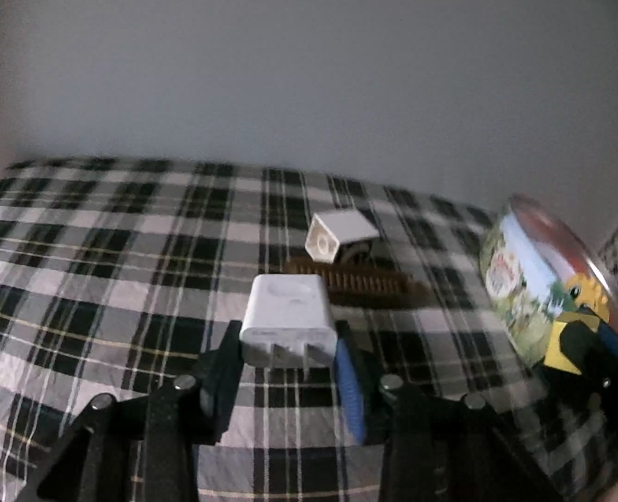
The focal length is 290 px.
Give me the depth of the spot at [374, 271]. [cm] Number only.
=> 19.1
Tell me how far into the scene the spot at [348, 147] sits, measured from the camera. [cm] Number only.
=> 29.5
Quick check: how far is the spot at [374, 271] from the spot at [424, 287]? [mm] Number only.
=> 55
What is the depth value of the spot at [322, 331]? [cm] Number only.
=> 10.5
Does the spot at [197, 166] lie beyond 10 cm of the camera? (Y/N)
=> Y.
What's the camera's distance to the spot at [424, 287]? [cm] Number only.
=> 21.3
